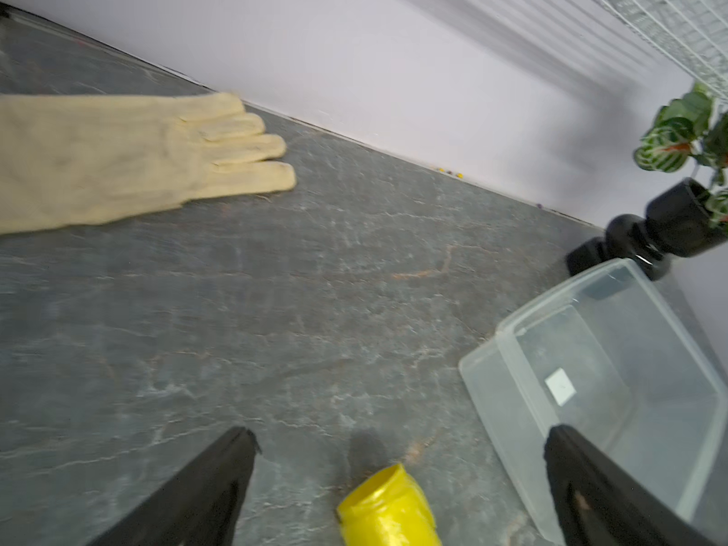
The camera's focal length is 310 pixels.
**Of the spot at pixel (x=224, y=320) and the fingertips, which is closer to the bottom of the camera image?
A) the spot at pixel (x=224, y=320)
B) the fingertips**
B) the fingertips

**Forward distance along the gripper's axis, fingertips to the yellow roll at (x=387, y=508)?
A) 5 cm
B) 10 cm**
A) 5 cm

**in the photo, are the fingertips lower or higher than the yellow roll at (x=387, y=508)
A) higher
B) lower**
A) higher

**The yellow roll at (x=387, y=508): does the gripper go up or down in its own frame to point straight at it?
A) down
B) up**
A) down

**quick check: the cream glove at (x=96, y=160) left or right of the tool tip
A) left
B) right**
A) left

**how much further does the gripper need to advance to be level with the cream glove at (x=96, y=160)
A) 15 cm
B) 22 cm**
B) 22 cm

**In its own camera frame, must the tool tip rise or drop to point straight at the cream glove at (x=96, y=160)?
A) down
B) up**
B) up

